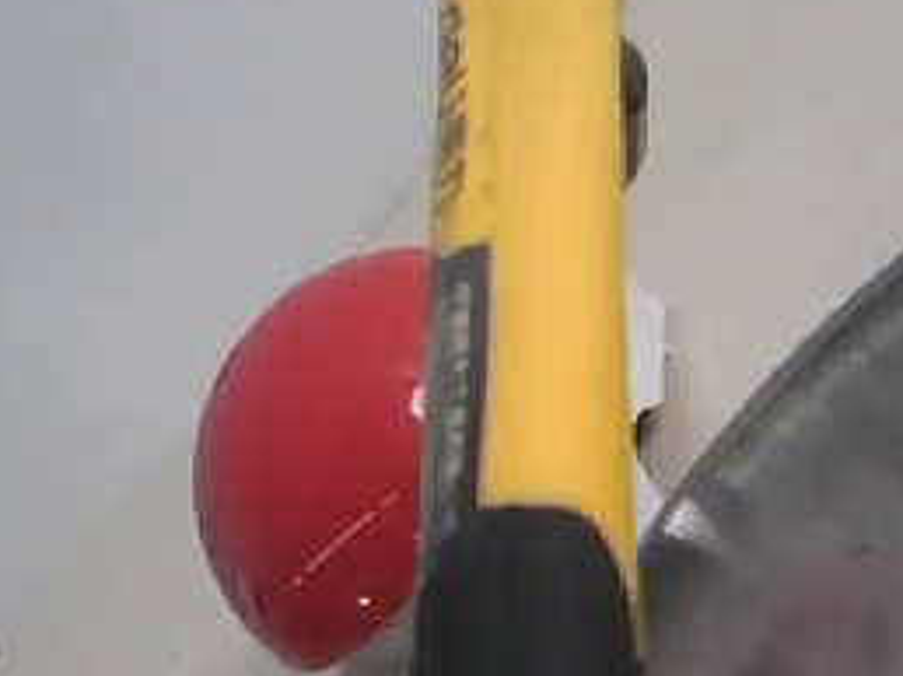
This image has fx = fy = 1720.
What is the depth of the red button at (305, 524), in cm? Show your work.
Physical size ≈ 8.0 cm
Endpoints: (298, 670), (317, 275)
Apparent size = √((317 - 298)² + (670 - 275)²) = 395 px
Depth = focal length × physical size / apparent size = 1720 × 8.0 / 395 = 34.8 cm
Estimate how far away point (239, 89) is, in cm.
52.0
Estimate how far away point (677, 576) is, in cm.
29.3
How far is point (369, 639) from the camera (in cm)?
33.3
